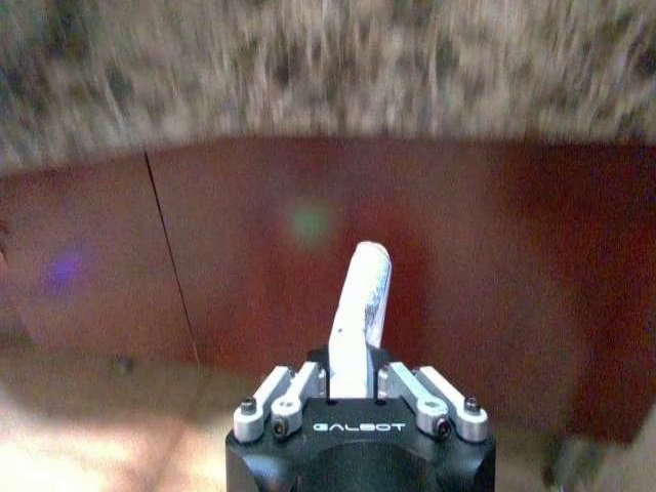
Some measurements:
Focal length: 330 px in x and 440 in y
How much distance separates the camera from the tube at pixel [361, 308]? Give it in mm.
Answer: 227
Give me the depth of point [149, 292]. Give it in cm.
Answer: 61.2
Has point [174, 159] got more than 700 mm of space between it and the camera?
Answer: no
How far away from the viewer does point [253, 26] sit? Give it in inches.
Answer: 13.5
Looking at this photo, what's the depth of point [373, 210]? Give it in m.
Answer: 0.447
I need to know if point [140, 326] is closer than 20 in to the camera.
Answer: no
